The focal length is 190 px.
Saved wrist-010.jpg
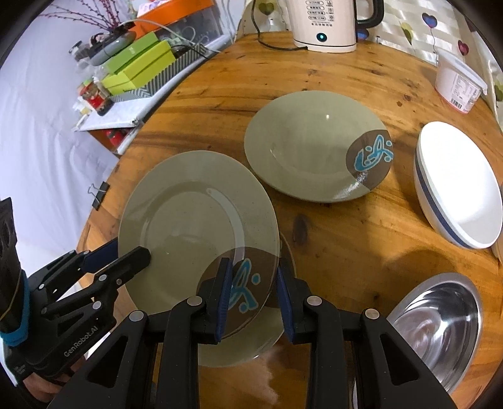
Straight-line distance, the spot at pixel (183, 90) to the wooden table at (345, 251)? Around 15.2 inches.
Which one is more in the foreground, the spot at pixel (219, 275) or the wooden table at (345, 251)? The spot at pixel (219, 275) sits closer.
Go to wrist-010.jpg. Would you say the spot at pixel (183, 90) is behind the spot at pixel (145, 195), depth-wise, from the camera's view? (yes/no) yes
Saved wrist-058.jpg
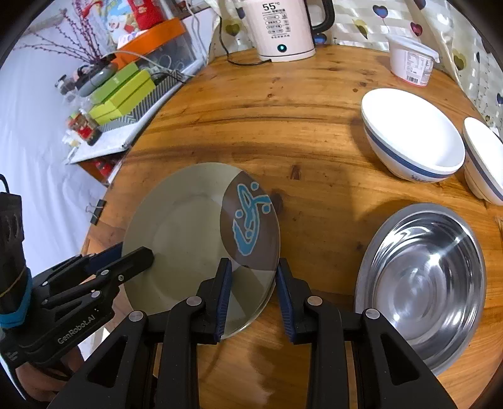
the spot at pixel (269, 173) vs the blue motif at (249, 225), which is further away The spot at pixel (269, 173) is farther.
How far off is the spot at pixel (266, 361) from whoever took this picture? 4.7 inches.
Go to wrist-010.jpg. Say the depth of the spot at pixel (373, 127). 6.1 inches.
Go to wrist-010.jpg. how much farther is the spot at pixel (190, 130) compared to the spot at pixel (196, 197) The spot at pixel (190, 130) is farther by 3.9 inches.
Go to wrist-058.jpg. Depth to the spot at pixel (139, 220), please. The depth is 6.5 inches.
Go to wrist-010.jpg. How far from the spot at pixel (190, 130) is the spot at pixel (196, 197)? Roughly 5.9 inches.
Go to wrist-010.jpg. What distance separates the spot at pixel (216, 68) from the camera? Approximately 12.4 inches.
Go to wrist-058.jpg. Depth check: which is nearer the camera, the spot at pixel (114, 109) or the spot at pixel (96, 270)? Pretty sure it's the spot at pixel (96, 270).
